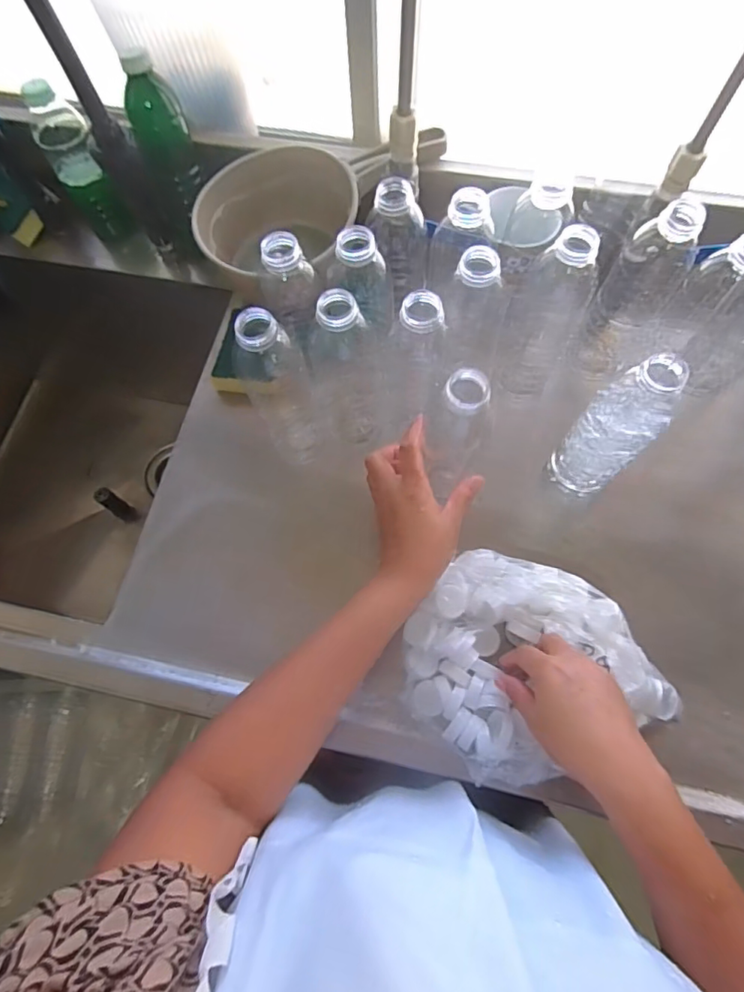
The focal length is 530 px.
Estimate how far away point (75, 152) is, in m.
0.60
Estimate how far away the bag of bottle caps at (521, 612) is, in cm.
47.4
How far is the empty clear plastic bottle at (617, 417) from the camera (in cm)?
46.2
